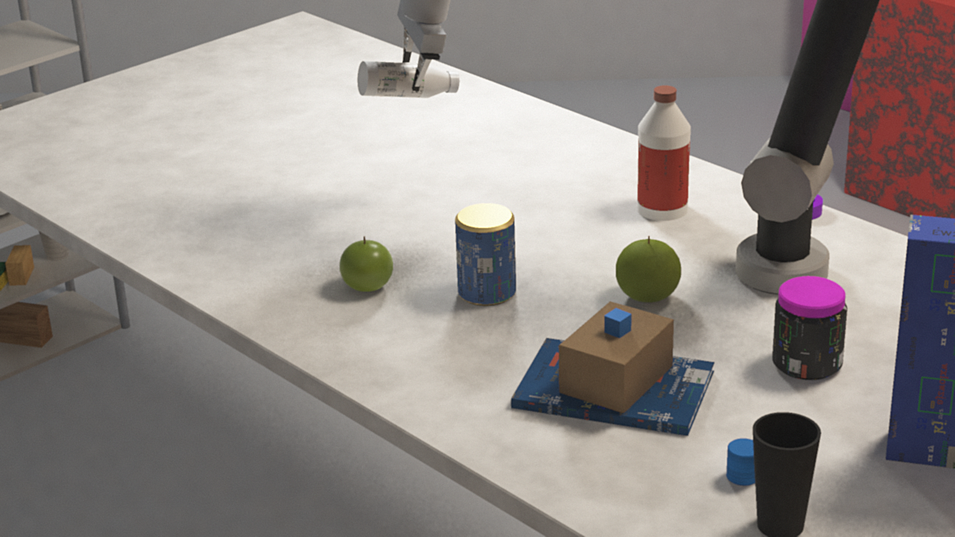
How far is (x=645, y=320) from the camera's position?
1.946 m

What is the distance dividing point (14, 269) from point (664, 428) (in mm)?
1929

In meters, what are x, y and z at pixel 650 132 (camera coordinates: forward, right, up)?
(2.277, 0.230, 0.181)

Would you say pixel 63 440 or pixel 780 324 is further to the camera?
pixel 63 440

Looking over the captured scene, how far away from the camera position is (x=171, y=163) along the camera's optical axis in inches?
100.10

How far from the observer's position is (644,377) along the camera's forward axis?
75.46 inches

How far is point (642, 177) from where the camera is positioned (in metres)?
2.317

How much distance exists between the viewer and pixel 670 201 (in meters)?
2.315

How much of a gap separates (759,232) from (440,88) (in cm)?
47.5

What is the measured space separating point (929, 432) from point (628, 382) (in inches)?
12.69

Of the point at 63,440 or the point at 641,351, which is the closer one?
the point at 641,351

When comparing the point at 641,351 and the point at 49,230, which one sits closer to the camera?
the point at 641,351

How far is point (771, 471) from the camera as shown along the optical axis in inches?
65.65

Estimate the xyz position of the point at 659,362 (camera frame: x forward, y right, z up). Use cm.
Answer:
(194.3, 20.6, -10.6)

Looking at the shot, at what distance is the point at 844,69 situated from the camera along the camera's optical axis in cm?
200.4

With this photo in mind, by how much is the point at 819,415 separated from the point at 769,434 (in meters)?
0.213

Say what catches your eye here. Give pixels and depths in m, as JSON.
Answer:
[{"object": "bottle", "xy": [663, 159], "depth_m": 2.285}, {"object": "box", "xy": [615, 359], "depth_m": 1.874}]

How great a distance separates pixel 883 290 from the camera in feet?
7.031
